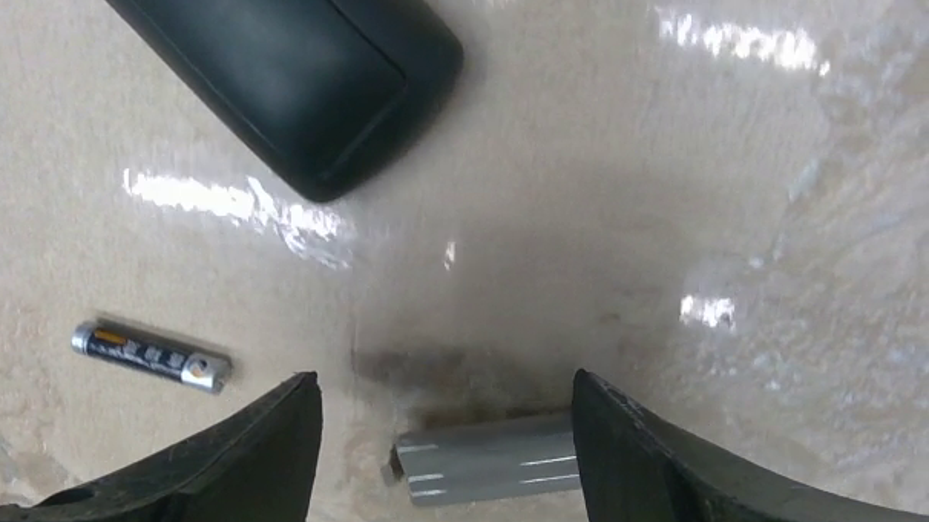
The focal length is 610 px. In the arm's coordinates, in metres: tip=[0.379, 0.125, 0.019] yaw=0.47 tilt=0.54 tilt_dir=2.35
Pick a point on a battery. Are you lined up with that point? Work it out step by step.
Battery: at (147, 352)
Where the gripper would land: (450, 371)
Error right in the picture ≈ -0.080 m
Error up in the picture ≈ 0.003 m
Picture right, in the arm's axes = (cos(yaw), sin(yaw)) = (cos(0.47), sin(0.47)) = (0.892, 0.453)
Picture up, in the arm's axes = (-sin(yaw), cos(yaw)) = (-0.453, 0.892)
Move = error right × picture right + error up × picture up = -0.080 × (0.892, 0.453) + 0.003 × (-0.453, 0.892) = (-0.073, -0.034) m
Target = tip + move = (0.379, 0.125) + (-0.073, -0.034) = (0.306, 0.091) m
Distance to move = √((-0.073)² + (-0.034)²) = 0.081 m
Lined up (within 0.02 m)? 0.081 ≥ 0.02, so no
